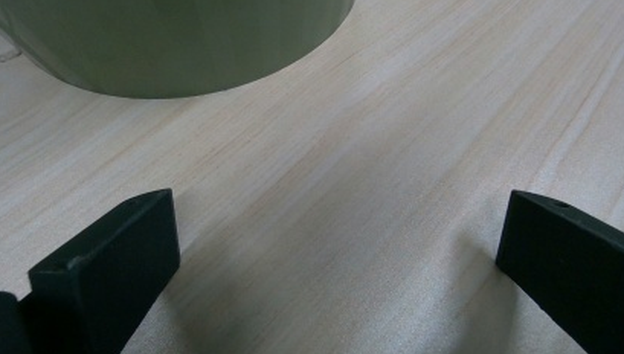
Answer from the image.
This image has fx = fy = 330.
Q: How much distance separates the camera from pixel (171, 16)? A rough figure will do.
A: 9cm.
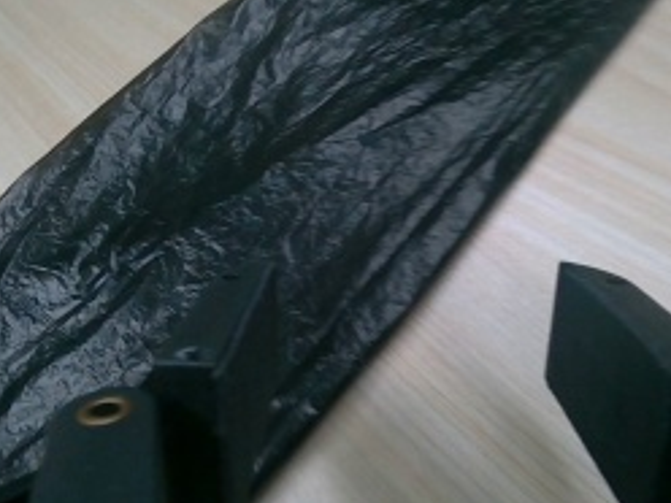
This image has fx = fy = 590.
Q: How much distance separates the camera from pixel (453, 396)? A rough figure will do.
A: 12cm.
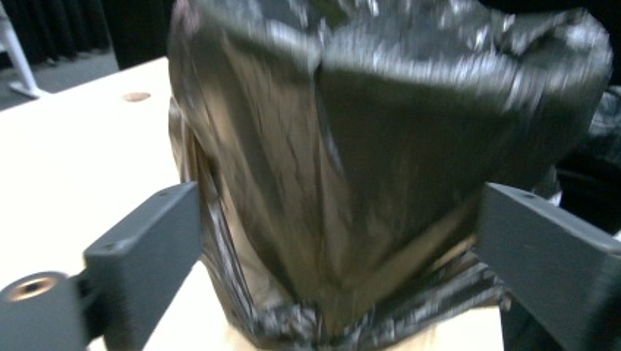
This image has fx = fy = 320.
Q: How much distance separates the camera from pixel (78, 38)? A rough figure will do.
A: 214cm.
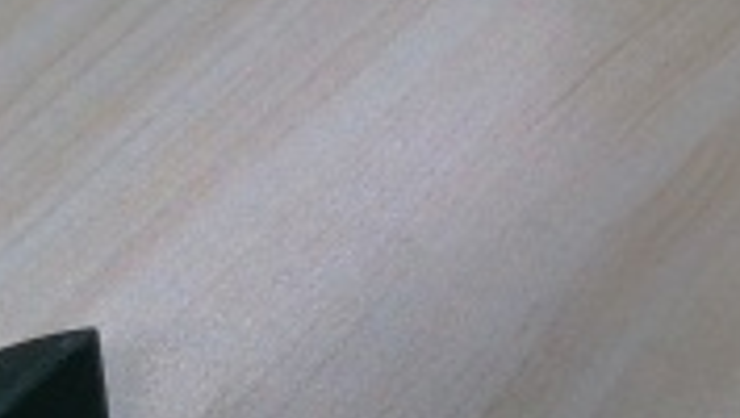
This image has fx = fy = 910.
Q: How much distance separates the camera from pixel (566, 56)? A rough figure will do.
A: 13cm.
